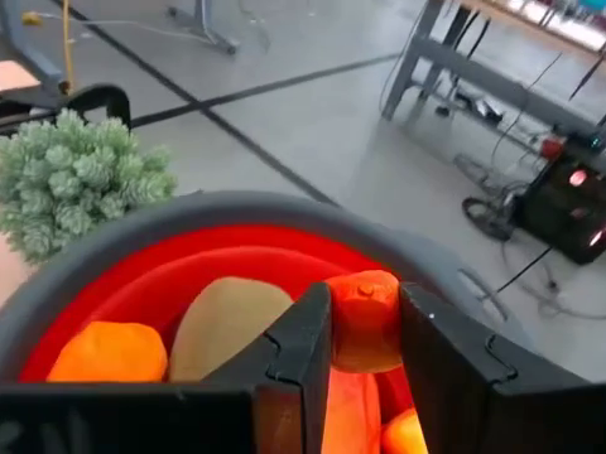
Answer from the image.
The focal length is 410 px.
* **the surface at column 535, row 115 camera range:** 2.25 m.
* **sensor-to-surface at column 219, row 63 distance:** 2.65 m.
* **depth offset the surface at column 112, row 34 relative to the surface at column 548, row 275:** 0.60 m.
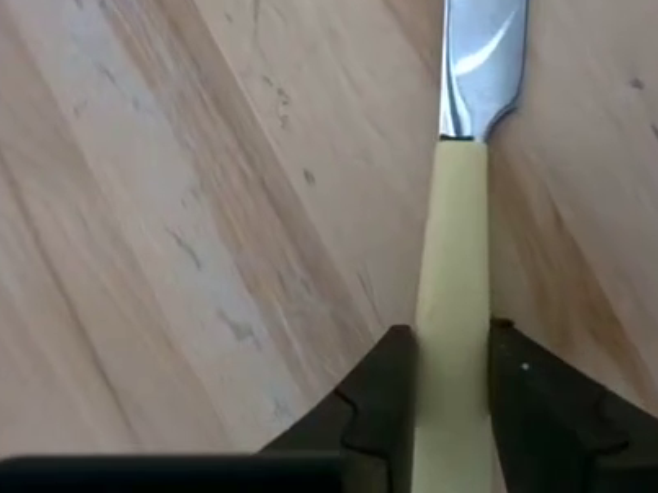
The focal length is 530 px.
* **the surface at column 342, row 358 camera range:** 0.10 m.
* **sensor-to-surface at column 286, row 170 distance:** 0.10 m.
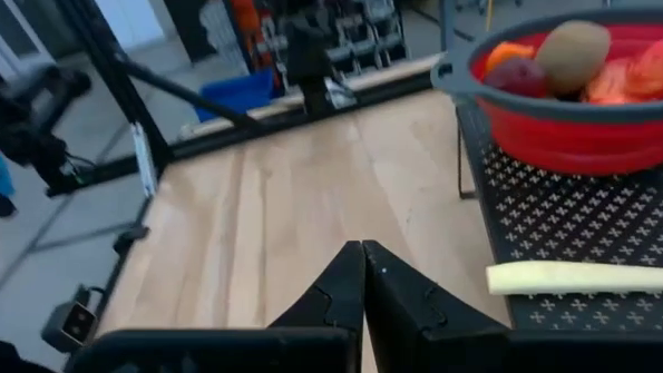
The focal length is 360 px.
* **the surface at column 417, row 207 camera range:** 0.51 m.
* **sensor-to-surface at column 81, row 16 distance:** 0.61 m.
